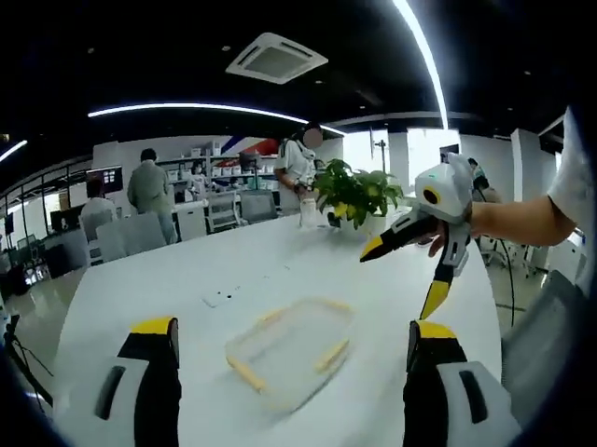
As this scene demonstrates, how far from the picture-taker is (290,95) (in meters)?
3.447

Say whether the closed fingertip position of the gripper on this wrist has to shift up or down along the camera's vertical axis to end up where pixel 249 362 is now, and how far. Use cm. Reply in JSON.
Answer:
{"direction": "down", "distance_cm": 15.4}

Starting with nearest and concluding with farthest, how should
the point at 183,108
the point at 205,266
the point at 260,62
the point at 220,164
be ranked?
the point at 205,266 < the point at 260,62 < the point at 183,108 < the point at 220,164

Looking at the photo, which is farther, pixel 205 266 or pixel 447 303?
pixel 205 266

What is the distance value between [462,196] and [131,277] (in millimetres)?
858

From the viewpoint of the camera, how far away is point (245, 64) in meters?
1.894

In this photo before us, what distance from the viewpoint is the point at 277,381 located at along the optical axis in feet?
0.713

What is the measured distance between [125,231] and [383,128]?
6178 millimetres

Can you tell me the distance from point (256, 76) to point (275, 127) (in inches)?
135.77

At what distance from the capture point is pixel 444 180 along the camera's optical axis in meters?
0.175

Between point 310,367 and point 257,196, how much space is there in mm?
2831

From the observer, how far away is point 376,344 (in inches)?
10.68

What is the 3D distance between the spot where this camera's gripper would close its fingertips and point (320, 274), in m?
0.430

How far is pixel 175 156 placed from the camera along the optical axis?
4.539m

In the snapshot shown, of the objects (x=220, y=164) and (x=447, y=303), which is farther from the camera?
(x=220, y=164)

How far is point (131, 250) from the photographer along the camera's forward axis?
2.950 ft

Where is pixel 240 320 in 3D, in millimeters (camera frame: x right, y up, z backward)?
(-109, -179, -353)

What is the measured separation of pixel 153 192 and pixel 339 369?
2378 mm

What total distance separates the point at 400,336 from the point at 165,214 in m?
2.436

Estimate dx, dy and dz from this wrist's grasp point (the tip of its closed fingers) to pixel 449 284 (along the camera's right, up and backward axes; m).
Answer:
(0.180, -0.011, -0.045)

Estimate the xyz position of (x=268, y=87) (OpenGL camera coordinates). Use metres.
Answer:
(-0.503, 2.716, -2.978)

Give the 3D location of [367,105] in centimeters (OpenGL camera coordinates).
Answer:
(173.8, 301.4, -382.0)

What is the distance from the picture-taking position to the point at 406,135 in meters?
4.448

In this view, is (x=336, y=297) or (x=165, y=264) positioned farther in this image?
(x=165, y=264)

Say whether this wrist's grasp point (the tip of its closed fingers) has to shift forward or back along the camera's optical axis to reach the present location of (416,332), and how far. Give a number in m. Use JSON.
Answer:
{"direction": "back", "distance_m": 0.044}

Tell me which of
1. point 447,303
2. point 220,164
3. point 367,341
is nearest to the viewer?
point 367,341

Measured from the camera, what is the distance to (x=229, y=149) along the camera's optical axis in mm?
5614
